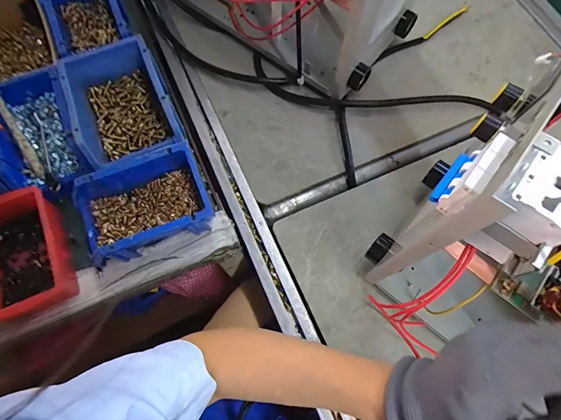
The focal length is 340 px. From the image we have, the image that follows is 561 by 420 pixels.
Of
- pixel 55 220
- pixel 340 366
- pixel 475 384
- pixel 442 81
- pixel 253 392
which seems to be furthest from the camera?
pixel 442 81

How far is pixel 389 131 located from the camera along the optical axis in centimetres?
53.6

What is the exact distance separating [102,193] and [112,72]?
0.186 meters

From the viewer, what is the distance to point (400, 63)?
57.1 cm

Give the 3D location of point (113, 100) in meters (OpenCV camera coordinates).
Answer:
(-0.243, -0.159, 0.494)

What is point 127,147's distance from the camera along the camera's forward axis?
0.478m

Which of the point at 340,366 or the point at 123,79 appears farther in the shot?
the point at 123,79

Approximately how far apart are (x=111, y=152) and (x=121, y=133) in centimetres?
3.1

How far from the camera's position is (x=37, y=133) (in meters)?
0.479

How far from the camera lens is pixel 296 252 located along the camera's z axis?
18.75 inches

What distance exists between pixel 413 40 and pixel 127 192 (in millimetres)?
525

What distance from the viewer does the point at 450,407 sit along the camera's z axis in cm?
19.6

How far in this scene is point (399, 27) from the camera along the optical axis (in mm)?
544

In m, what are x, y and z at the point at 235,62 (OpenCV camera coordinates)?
(-0.087, -0.286, 0.658)

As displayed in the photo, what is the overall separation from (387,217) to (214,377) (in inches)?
12.00

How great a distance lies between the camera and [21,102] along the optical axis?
49.1 cm

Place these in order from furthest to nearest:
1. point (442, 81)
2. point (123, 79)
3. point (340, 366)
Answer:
1. point (442, 81)
2. point (123, 79)
3. point (340, 366)

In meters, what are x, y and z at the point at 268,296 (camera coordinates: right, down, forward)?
(-0.016, 0.115, 0.452)

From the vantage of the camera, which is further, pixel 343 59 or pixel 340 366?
pixel 343 59

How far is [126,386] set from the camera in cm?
26.0

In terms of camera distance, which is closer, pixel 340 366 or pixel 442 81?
pixel 340 366

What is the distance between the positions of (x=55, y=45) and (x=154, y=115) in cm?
15.6

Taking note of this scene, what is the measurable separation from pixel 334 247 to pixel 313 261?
3.6cm
